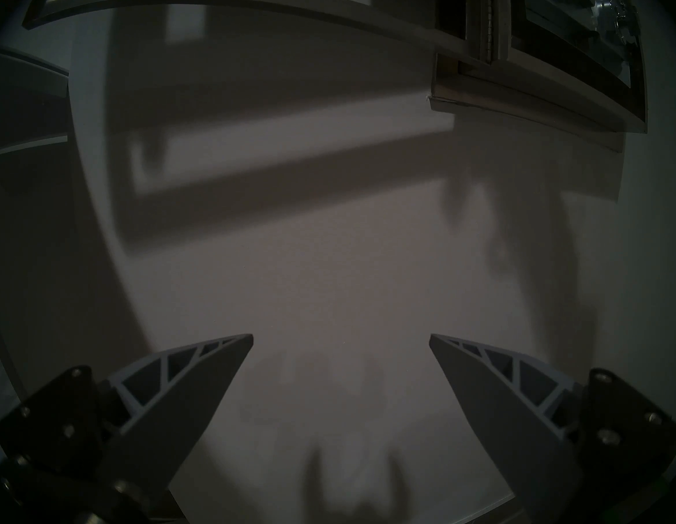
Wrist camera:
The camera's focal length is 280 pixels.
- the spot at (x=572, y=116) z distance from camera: 27.2 centimeters
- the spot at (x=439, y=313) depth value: 29.3 centimeters
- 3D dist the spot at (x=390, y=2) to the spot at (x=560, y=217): 30.2 centimeters
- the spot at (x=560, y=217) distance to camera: 31.0 centimeters
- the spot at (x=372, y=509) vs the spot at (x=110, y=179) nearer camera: the spot at (x=110, y=179)
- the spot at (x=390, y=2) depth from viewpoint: 19.2 centimeters
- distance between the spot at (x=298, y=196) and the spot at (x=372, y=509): 46.0 centimeters
